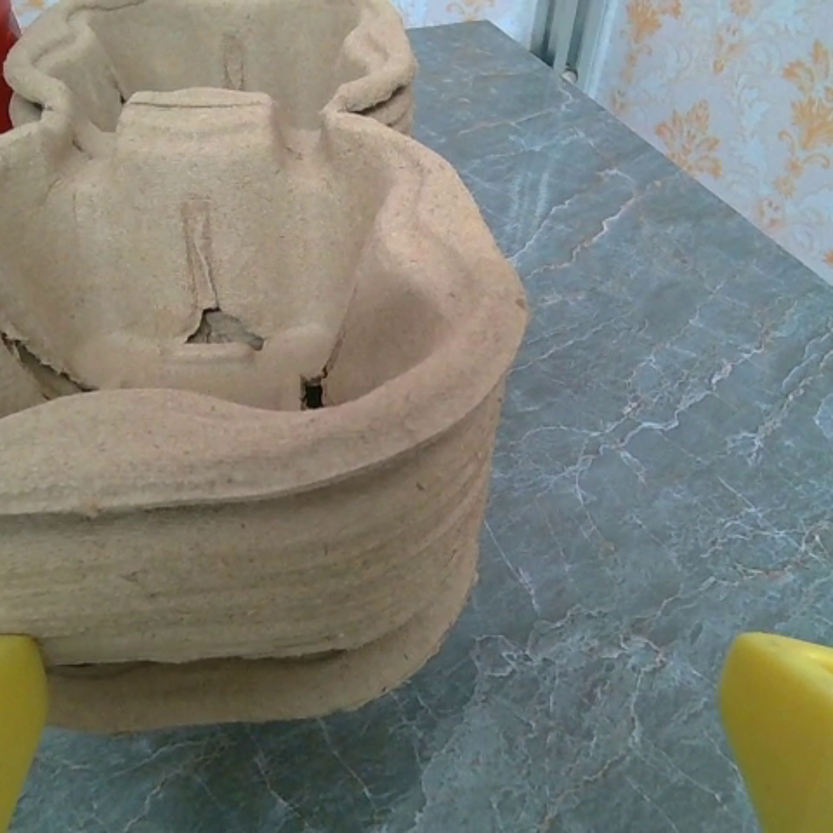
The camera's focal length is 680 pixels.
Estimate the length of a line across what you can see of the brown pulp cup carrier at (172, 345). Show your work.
Actual size ≈ 12.4 cm
Edges: (172, 92), (172, 724)
Size in the image = 724 - 92 = 632 px
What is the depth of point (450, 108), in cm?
36.0
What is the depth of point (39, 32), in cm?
17.1
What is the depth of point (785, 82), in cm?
32.6
